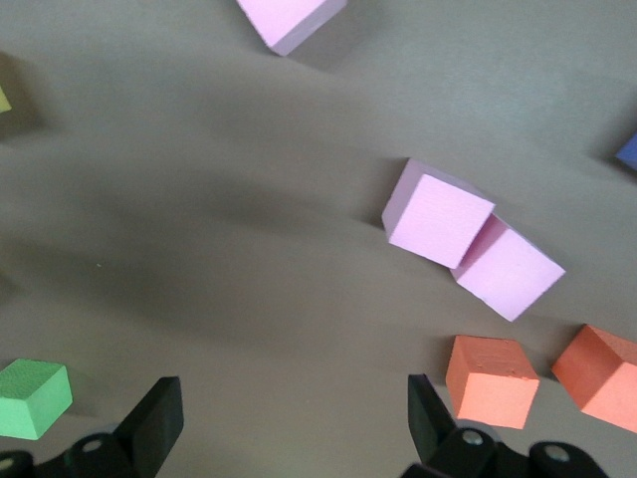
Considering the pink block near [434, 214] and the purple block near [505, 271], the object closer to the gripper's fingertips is the pink block.
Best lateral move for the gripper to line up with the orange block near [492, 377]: right.
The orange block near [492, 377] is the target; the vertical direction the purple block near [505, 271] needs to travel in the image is down.
